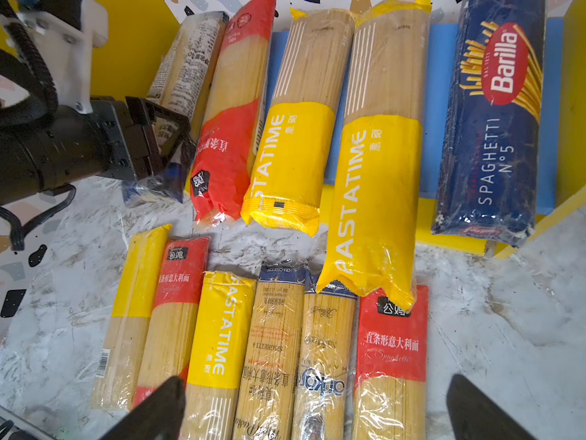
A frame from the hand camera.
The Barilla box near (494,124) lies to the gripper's right.
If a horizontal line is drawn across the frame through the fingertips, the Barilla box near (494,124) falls above it.
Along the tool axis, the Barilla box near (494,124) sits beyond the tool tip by 15.6 centimeters.
